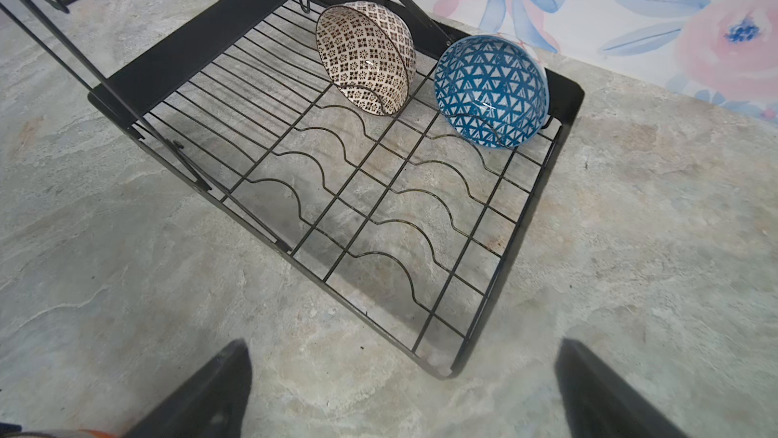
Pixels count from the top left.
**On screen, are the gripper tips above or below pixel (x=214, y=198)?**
below

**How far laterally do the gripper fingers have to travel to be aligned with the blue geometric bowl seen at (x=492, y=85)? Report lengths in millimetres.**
90 mm right

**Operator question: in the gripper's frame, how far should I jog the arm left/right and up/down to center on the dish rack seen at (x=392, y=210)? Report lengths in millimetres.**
9 mm left, then 90 mm down

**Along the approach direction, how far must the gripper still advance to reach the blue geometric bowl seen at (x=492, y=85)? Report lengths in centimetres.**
roughly 26 cm

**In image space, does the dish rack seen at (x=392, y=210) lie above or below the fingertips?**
above

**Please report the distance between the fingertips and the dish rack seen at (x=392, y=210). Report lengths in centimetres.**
roughly 23 cm

